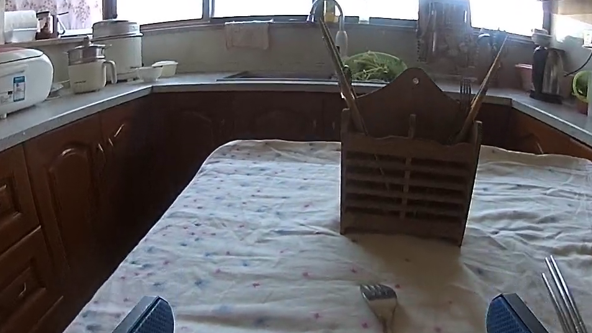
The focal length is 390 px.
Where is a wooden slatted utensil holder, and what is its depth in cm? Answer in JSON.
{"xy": [408, 181], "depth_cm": 39.8}
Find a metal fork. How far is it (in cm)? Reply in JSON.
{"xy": [381, 296], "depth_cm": 30.8}
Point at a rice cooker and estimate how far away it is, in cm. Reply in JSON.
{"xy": [4, 80], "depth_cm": 82.1}
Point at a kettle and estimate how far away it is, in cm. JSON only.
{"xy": [546, 60], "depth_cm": 131.4}
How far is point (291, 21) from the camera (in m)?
1.874
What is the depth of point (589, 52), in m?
1.468
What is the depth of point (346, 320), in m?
0.294
